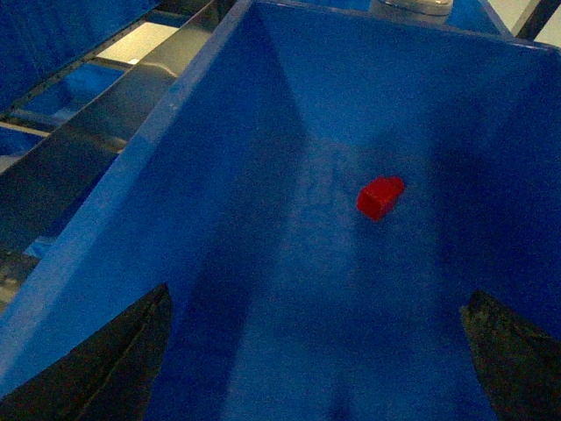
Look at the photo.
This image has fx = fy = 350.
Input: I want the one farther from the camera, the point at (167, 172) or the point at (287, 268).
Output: point at (287, 268)
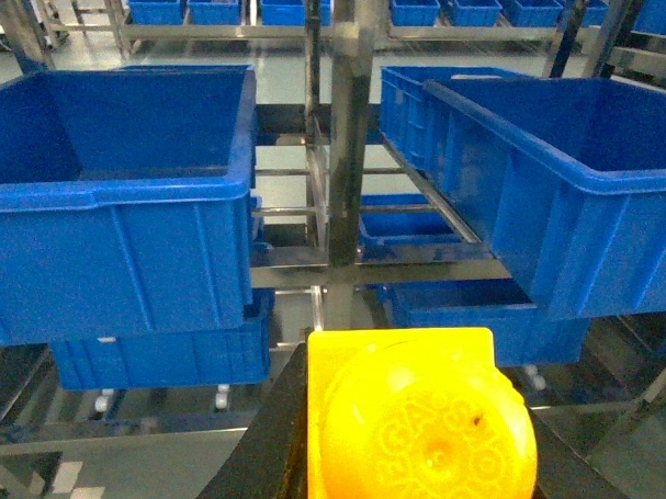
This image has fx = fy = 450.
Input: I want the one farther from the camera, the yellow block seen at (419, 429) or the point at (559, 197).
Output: point at (559, 197)
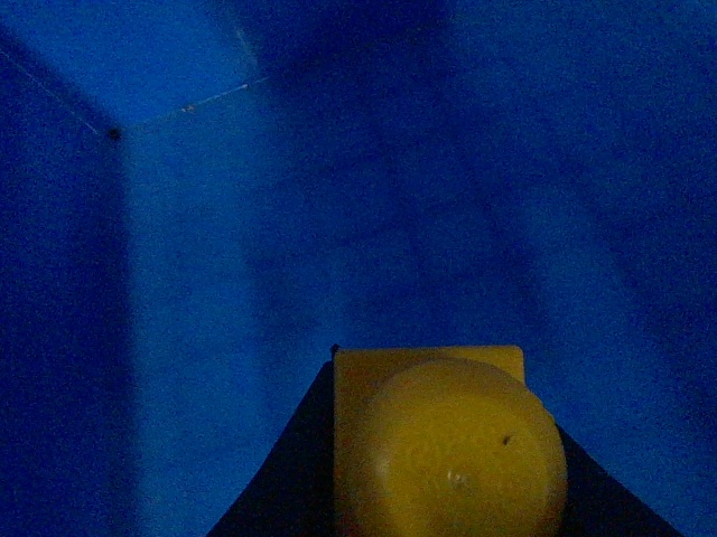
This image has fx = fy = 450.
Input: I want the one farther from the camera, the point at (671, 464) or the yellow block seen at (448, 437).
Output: point at (671, 464)
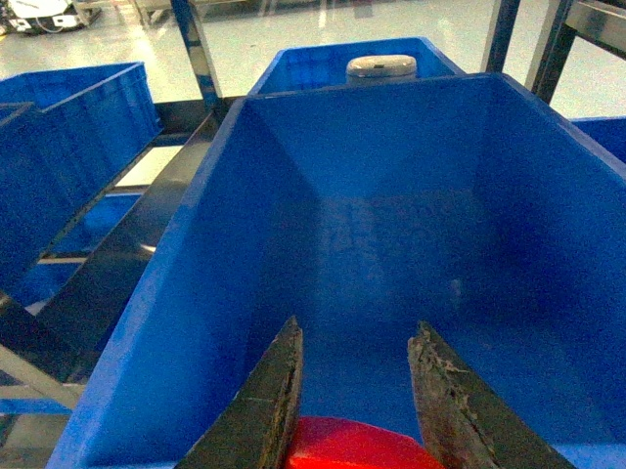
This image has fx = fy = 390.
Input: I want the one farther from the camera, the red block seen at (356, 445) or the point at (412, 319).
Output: point at (412, 319)
